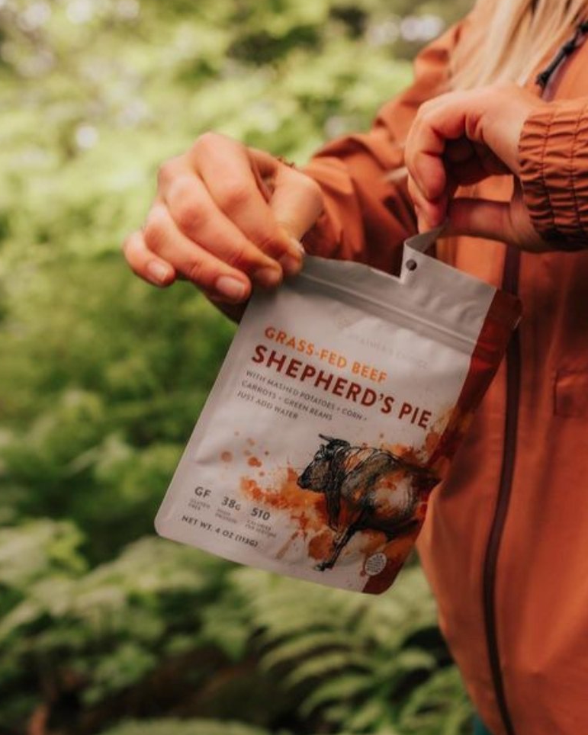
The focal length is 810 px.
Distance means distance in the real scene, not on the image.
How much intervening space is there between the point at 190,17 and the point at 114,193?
1.19 meters

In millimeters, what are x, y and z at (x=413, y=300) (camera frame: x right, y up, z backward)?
(140, 79, -945)

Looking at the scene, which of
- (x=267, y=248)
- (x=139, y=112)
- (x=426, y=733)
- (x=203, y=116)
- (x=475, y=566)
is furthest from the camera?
(x=139, y=112)

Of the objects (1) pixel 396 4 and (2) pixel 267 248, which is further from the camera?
(1) pixel 396 4

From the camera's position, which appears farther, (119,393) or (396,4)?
(396,4)

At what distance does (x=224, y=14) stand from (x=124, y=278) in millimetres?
1707

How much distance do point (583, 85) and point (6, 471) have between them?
3.70m

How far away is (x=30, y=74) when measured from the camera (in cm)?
818

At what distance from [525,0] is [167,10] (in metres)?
4.04

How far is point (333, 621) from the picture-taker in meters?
2.76

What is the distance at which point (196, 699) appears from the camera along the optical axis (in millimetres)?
3293

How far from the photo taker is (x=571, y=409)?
0.98 meters

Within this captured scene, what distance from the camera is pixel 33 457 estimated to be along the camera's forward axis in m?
4.06

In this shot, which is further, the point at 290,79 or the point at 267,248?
the point at 290,79

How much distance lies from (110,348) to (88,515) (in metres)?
0.93

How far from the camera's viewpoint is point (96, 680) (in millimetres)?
3305

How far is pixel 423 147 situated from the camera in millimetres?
925

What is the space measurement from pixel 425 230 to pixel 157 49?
14.7 feet

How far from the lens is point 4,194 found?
7.66 m

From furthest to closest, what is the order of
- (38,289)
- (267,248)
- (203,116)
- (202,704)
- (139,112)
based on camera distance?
(139,112) → (38,289) → (203,116) → (202,704) → (267,248)

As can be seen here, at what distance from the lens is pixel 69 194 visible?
18.1ft

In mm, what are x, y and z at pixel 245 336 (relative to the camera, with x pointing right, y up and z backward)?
(-55, 36, -931)

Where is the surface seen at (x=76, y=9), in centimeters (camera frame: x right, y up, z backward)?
(-180, 298, -674)
